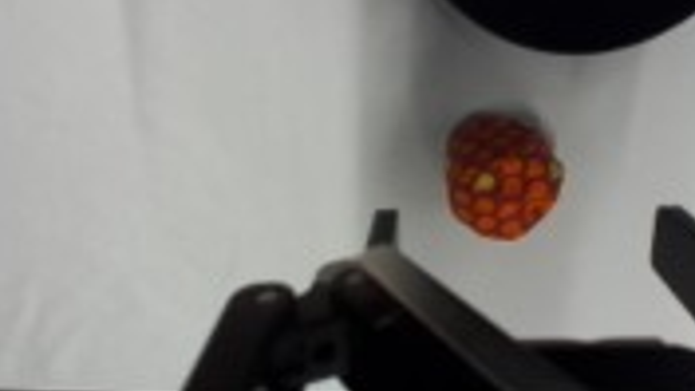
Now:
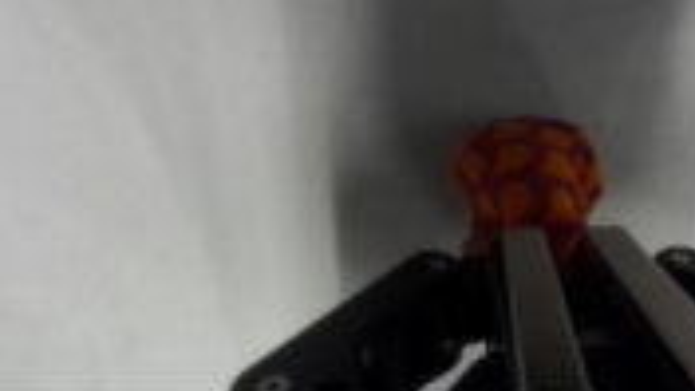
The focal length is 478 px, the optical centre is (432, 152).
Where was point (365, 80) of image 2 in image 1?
[410, 100]
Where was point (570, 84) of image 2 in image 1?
[521, 112]
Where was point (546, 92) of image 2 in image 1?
[508, 115]
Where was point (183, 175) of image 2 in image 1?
[305, 142]
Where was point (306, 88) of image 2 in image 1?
[378, 101]
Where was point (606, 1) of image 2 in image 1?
[543, 70]
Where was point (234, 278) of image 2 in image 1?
[325, 202]
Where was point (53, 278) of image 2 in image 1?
[224, 192]
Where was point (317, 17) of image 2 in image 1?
[389, 65]
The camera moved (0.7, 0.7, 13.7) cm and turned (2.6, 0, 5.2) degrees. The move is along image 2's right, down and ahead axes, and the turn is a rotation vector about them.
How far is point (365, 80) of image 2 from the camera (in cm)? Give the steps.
Match in image 1: (410, 100)
Lens distortion: small
Corrected for the turn = (410, 100) rotated by (-2.6, 0, -5.2) degrees = (406, 124)
Parallax in y = 124 - 80 = 44 px
Pixels from centre = 124 - 152 = -28 px
Depth = (focal length * move down - pixels from centre * move ahead) / parallax = (478 * 0.7 - (-28) * 13.7) / 44 = (334.6 - (-383.6)) / 44 = 718.2 / 44 = 16.3 cm
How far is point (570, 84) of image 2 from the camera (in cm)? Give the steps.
Match in image 1: (521, 112)
Lens distortion: small
Corrected for the turn = (521, 112) rotated by (-2.6, 0, -5.2) degrees = (518, 126)
Parallax in x = 518 - 570 = -52 px
Pixels from centre = 518 - 432 = 86 px
Depth = (focal length * move right - pixels from centre * move ahead) / parallax = (478 * 0.7 - 86 * 13.7) / (-52) = (334.6 - 1178.2) / (-52) = -843.6 / (-52) = 16.2 cm
